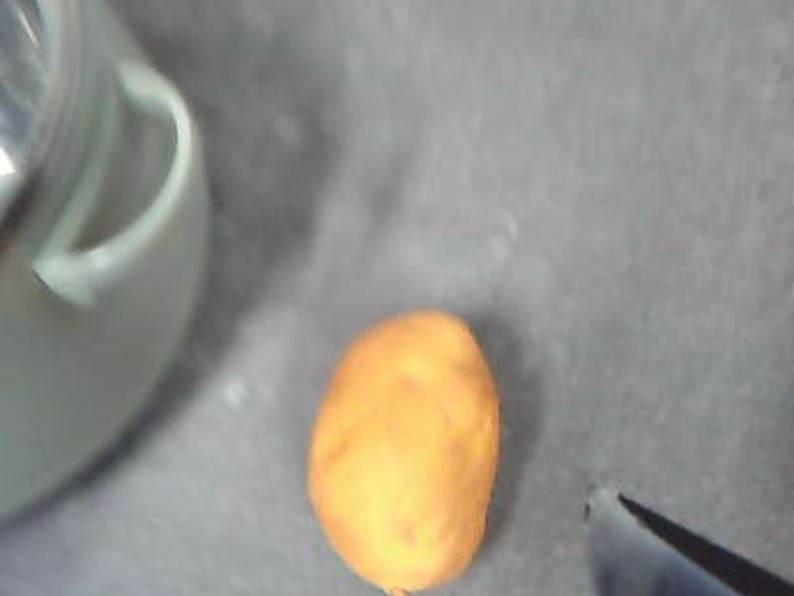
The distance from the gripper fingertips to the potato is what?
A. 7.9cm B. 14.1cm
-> B.
